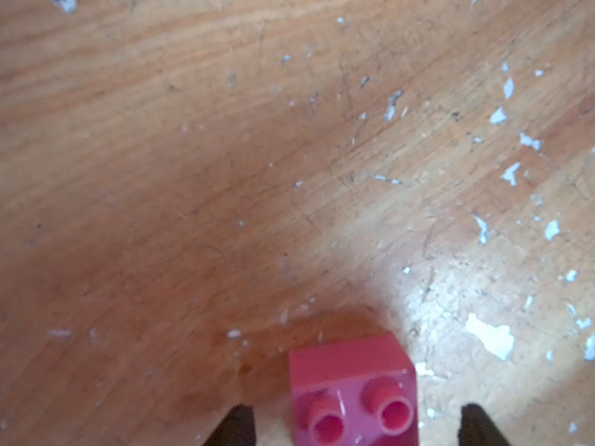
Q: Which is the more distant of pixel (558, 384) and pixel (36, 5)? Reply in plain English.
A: In terms of distance to the camera, between pixel (558, 384) and pixel (36, 5) the larger belongs to pixel (558, 384).
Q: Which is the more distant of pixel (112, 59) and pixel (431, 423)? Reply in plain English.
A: In terms of distance to the camera, between pixel (112, 59) and pixel (431, 423) the larger belongs to pixel (431, 423).
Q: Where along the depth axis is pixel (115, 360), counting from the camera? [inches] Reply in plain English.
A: The depth of pixel (115, 360) is 4.2 inches.
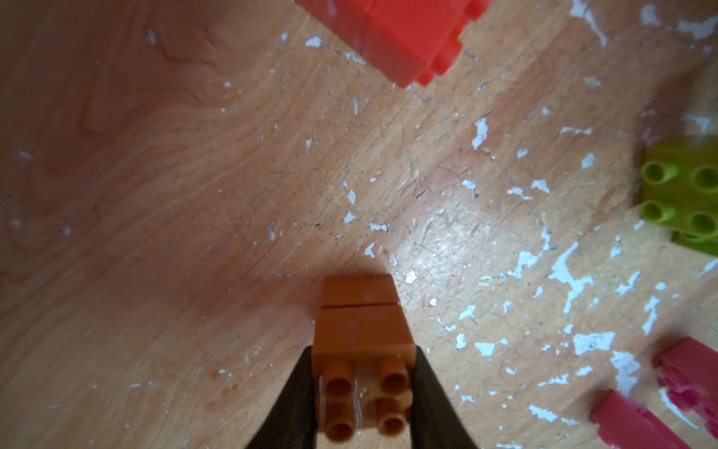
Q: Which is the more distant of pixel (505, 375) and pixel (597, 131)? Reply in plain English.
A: In terms of distance to the camera, between pixel (505, 375) and pixel (597, 131) the larger belongs to pixel (505, 375).
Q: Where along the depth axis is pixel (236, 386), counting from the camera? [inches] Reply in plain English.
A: The depth of pixel (236, 386) is 4.8 inches.
